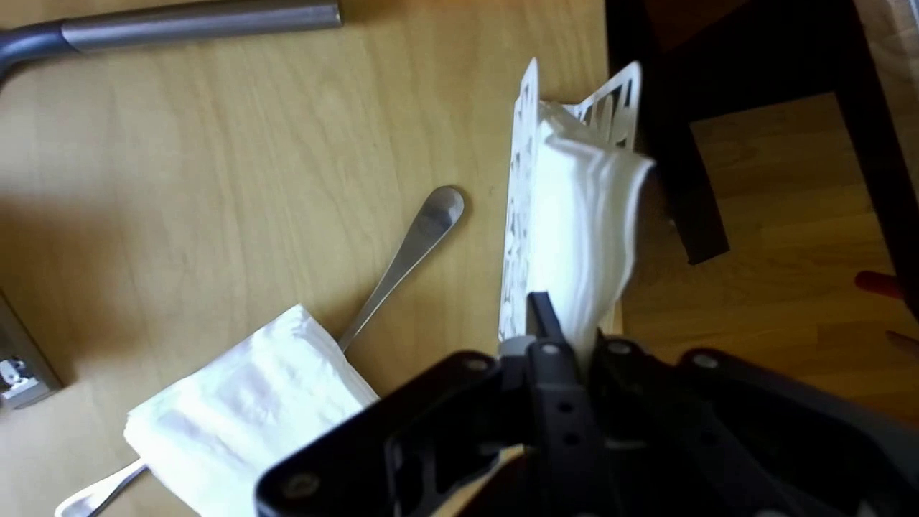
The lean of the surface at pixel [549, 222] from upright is 31°.
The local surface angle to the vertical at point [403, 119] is 90°.
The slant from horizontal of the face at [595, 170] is 24°.
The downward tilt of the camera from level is 79°.
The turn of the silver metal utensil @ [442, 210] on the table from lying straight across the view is 52°.
